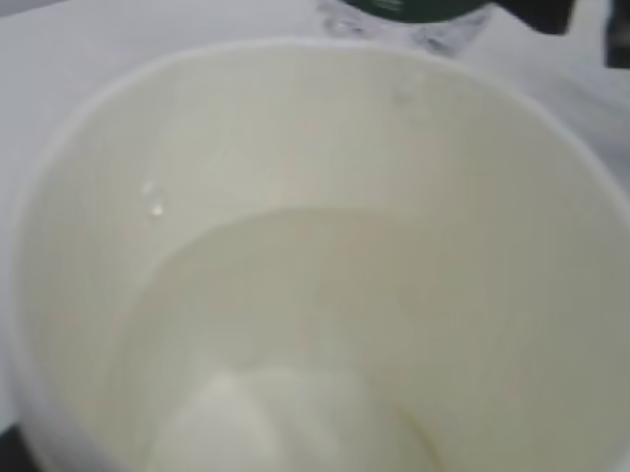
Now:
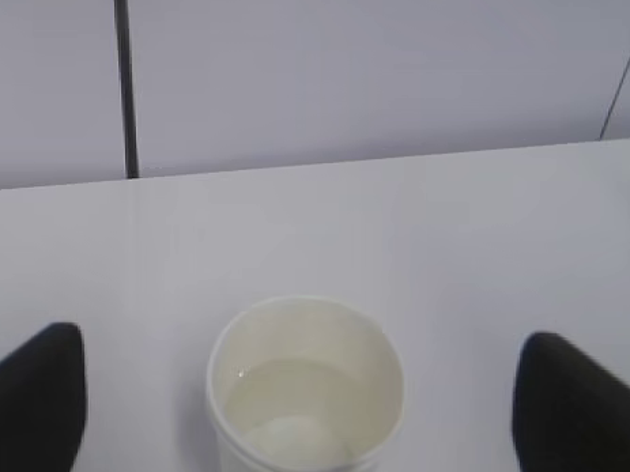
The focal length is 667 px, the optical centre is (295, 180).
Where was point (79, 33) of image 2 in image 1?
out of view
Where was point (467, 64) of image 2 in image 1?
out of view
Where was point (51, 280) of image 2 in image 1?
out of view
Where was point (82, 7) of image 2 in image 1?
out of view
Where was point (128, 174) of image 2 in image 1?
out of view
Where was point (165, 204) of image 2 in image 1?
out of view
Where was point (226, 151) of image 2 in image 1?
out of view
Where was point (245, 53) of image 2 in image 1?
out of view
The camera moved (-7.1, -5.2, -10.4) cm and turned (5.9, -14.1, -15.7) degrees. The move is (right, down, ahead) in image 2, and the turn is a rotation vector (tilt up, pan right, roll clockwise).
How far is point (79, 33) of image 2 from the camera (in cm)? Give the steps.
Match in image 1: out of view, so can't triangulate
Depth ≈ 39.0 cm
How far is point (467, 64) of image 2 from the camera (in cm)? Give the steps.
Match in image 1: out of view, so can't triangulate
Depth ≈ 47.4 cm
